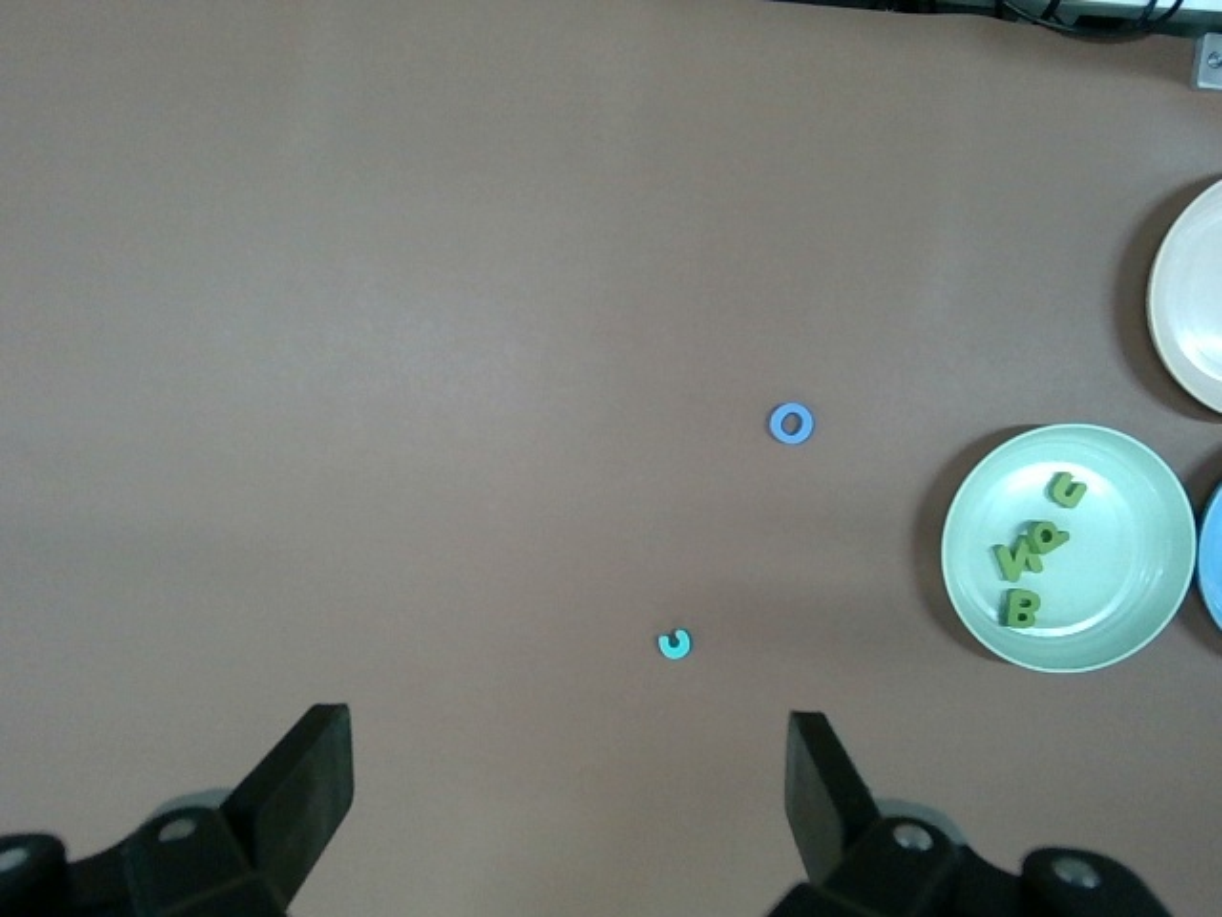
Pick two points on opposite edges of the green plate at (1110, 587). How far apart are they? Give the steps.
Actual size ≈ 19.7 cm
Edges: (1068, 425), (1068, 671)
Size in the image = 671 − 425 = 246 px
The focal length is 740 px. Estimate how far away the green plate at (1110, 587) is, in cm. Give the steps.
Distance = focal length × actual size / size in the image = 740 × 19.7 / 246 = 59.3 cm
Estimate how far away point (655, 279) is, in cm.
59.5
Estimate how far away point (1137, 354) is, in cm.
59.1
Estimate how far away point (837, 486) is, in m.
0.60
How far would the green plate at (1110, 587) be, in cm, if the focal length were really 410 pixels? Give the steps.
Distance = focal length × actual size / size in the image = 410 × 19.7 / 246 = 32.8 cm
